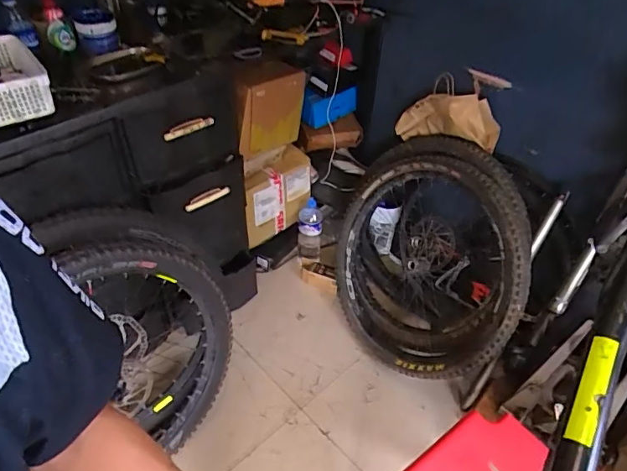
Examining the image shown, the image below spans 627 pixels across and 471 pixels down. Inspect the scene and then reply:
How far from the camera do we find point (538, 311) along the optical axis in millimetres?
1324

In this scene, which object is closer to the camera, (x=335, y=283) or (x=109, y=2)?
(x=109, y=2)

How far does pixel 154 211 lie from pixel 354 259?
2.303 feet

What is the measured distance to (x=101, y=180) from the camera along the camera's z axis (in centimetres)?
108.7

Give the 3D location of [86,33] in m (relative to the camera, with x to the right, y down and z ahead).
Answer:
(-0.541, -0.482, 1.146)

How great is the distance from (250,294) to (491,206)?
0.82 m

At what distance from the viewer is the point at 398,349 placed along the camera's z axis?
1.50 meters

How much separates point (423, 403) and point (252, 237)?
2.485 feet

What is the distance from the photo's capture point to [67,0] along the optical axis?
1.14 metres

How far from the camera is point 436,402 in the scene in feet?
4.74

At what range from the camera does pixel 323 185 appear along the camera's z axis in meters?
1.70

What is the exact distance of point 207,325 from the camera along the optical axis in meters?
1.26

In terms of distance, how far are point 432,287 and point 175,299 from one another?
2.903 ft

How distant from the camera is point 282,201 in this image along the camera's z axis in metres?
1.62

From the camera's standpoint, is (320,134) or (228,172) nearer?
(228,172)

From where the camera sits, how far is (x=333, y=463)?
1342 millimetres

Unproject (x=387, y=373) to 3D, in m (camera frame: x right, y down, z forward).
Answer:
(0.225, 0.417, 1.475)

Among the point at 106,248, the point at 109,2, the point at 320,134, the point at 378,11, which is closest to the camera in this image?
the point at 106,248

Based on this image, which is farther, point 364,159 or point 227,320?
point 364,159

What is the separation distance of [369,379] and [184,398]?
542 mm

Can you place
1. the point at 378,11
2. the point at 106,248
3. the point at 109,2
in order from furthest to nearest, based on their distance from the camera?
the point at 378,11 > the point at 109,2 > the point at 106,248

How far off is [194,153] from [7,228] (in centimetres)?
98.8

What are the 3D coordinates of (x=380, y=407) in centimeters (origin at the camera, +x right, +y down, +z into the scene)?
(19.6, 50.6, 143.2)
